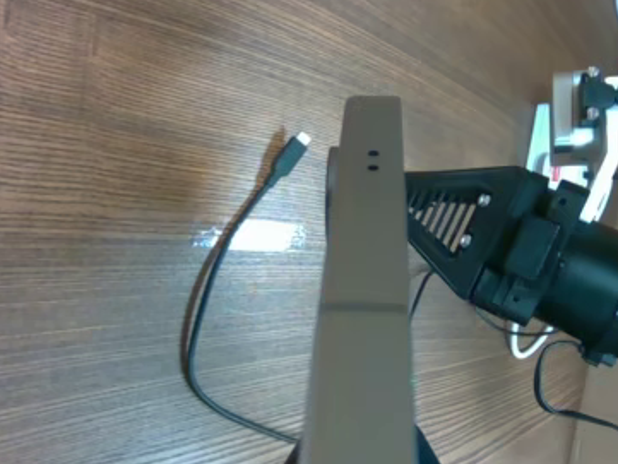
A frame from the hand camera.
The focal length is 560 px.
The distance between the lens and pixel (x=231, y=154) is 329 mm.
By my estimate, pixel (x=586, y=435) is 942 mm from the camera.
Pixel (x=202, y=110) and pixel (x=231, y=154) sit about 31 mm from each other.
The vector from pixel (x=427, y=33) to pixel (x=255, y=180) has a length of 207 mm.
